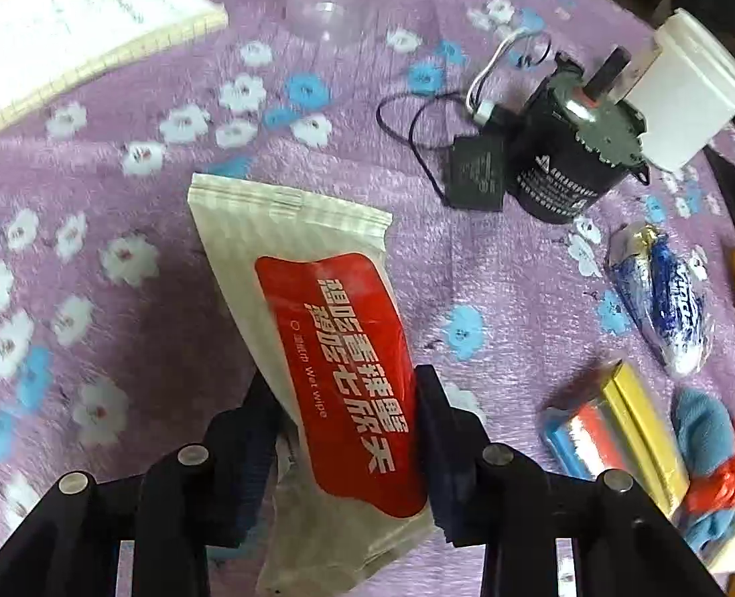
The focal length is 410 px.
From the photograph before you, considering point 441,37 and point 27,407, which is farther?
point 441,37

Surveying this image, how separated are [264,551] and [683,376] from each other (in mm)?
220

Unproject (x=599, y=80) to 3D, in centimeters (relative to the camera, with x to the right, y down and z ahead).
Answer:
(10.2, -9.1, 13.9)

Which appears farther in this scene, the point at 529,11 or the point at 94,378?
the point at 529,11

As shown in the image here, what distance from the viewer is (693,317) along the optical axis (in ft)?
0.54

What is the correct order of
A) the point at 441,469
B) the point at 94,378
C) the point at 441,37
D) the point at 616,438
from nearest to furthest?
the point at 441,469 → the point at 94,378 → the point at 616,438 → the point at 441,37

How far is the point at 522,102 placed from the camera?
22.1 cm

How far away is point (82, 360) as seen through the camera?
0.11 metres

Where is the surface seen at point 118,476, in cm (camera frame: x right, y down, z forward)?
(-7.8, 5.8, 10.5)

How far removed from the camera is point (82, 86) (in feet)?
0.51

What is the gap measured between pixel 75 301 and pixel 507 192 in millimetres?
192

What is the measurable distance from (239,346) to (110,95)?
0.474ft

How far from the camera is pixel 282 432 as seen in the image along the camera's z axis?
0.336ft

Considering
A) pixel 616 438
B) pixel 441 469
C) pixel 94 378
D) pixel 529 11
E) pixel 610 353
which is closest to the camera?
pixel 441 469

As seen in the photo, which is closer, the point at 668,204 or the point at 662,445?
the point at 662,445

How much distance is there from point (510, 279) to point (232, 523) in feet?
0.47

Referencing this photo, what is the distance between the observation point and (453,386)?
0.473 ft

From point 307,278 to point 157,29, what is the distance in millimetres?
185

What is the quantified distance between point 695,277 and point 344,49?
0.26 m

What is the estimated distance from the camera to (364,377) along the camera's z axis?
0.10m

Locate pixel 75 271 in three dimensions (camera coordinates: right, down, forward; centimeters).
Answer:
(-10.6, -0.8, 12.3)

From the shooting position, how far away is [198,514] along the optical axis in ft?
0.22

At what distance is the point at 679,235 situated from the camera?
0.23m
